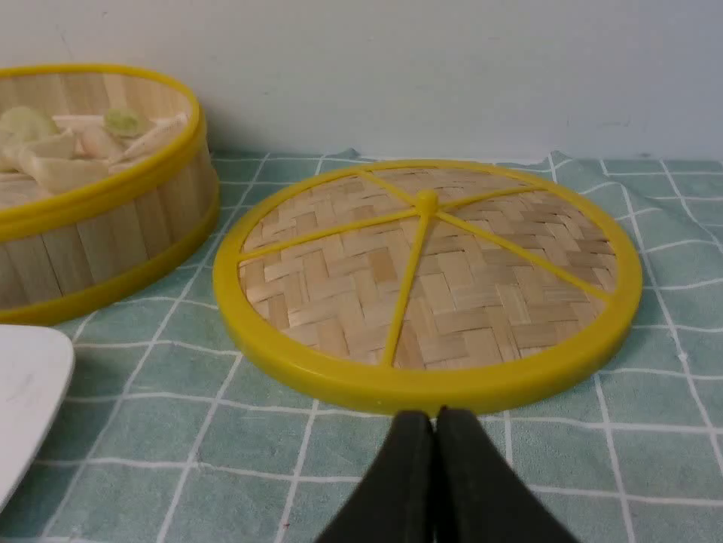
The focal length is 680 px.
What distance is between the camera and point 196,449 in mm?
323

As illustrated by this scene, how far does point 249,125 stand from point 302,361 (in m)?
0.30

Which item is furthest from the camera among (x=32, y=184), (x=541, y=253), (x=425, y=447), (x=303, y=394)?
(x=32, y=184)

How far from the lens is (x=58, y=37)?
22.36 inches

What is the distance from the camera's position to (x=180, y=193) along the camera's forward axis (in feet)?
1.46

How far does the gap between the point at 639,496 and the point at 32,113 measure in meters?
0.50

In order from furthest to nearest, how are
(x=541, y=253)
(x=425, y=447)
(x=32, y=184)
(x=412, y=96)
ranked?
(x=412, y=96) → (x=32, y=184) → (x=541, y=253) → (x=425, y=447)

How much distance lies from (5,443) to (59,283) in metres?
0.11

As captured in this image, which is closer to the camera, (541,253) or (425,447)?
(425,447)

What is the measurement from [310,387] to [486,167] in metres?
0.25

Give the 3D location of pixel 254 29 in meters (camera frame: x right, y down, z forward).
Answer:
(-0.082, -0.187, 0.539)

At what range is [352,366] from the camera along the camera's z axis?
1.103 ft

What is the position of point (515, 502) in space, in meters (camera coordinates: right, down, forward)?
(0.019, 0.028, 0.082)

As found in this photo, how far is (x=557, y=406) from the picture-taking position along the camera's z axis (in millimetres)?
330

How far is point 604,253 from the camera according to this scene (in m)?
0.41

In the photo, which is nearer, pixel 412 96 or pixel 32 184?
pixel 32 184

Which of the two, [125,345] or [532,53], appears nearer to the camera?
[125,345]

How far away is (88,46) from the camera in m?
0.57

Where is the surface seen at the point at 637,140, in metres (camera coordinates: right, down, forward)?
(0.226, -0.107, 0.548)

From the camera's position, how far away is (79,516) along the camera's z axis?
29.7cm

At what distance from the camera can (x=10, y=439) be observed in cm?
32.4

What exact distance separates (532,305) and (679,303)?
0.328 feet

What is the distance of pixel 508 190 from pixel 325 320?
17.6cm
